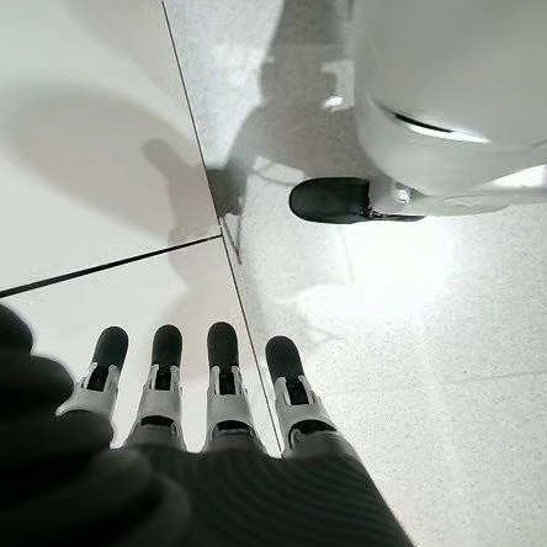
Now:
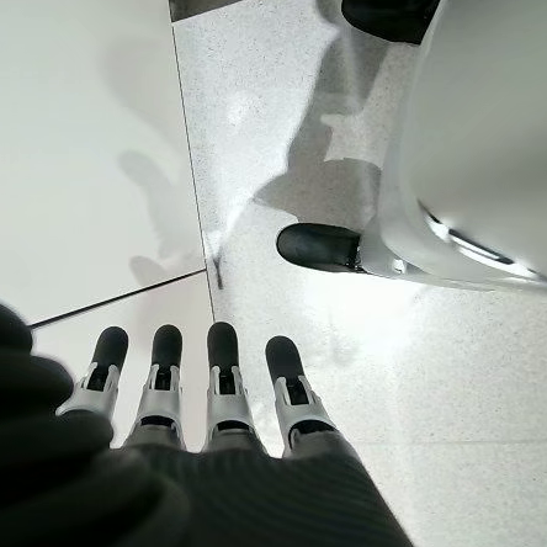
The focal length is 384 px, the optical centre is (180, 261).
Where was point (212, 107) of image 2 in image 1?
[211, 76]
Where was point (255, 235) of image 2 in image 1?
[268, 198]
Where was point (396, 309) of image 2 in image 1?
[416, 253]
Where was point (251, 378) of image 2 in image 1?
hidden
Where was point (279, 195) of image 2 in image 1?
[287, 154]
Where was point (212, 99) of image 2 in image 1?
[210, 67]
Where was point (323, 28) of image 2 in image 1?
out of view
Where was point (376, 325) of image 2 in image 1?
[397, 271]
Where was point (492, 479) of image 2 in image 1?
[530, 410]
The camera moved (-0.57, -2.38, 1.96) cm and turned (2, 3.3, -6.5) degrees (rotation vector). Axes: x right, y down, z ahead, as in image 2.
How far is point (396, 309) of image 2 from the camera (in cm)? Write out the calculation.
In image 1: (416, 253)
Lens distortion: too large to triangulate
Depth: about 56.7 cm
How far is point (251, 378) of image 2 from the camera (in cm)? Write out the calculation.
In image 1: hidden, so can't triangulate
Depth: about 58.6 cm
